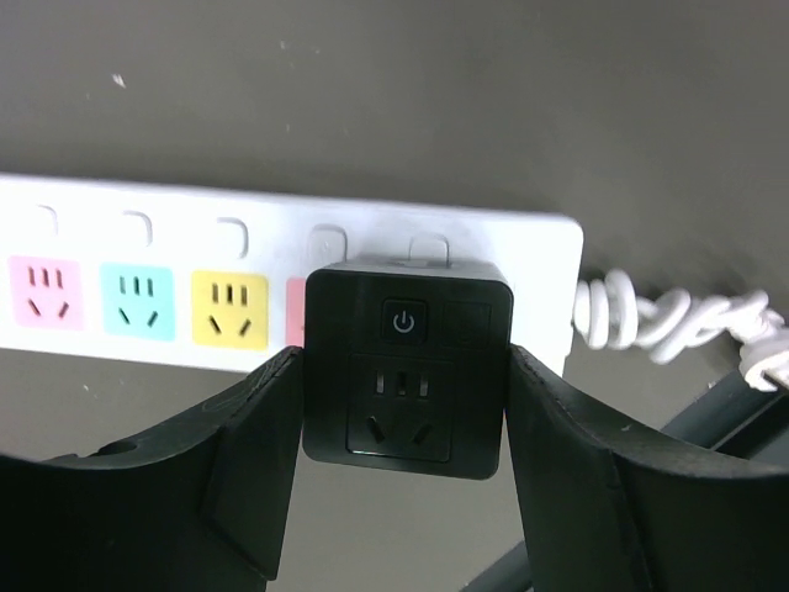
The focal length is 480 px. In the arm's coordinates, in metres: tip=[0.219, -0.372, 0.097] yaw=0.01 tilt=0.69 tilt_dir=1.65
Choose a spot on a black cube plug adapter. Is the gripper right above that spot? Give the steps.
Black cube plug adapter: pixel (407, 338)
Where the gripper would land: (403, 358)
Gap right in the image ~ 0.002 m
Gap up in the image ~ 0.011 m
Image right, in the arm's axes = (cos(yaw), sin(yaw)) = (cos(0.01), sin(0.01)) = (1.000, 0.010)
Image up, in the arm's axes = (-sin(yaw), cos(yaw)) = (-0.010, 1.000)
Move = gap right * image right + gap up * image up = 0.002 * (1.000, 0.010) + 0.011 * (-0.010, 1.000) = (0.002, 0.011) m
Target = tip + move = (0.219, -0.372) + (0.002, 0.011) = (0.221, -0.361) m
Distance to move = sqrt(0.002**2 + 0.011**2) = 0.011 m
Lined up (within 0.02 m)? 0.011 < 0.02, so yes
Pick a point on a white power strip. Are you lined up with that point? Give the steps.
White power strip: pixel (181, 276)
Where the gripper would land: (403, 358)
Gap right in the image ~ -0.097 m
Gap up in the image ~ 0.018 m
Image right, in the arm's axes = (cos(yaw), sin(yaw)) = (cos(0.01), sin(0.01)) = (1.000, 0.010)
Image up, in the arm's axes = (-sin(yaw), cos(yaw)) = (-0.010, 1.000)
Move = gap right * image right + gap up * image up = -0.097 * (1.000, 0.010) + 0.018 * (-0.010, 1.000) = (-0.097, 0.017) m
Target = tip + move = (0.219, -0.372) + (-0.097, 0.017) = (0.122, -0.355) m
Distance to move = sqrt((-0.097)**2 + 0.017**2) = 0.098 m
Lined up (within 0.02 m)? 0.098 >= 0.02, so no
